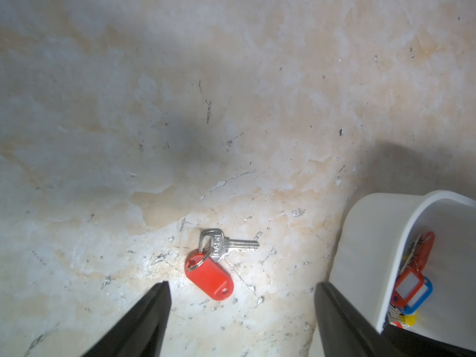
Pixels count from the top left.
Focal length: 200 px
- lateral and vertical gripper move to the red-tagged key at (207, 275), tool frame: left: 0.034 meters, down: 0.050 meters
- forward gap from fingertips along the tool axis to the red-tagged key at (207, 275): 0.048 meters
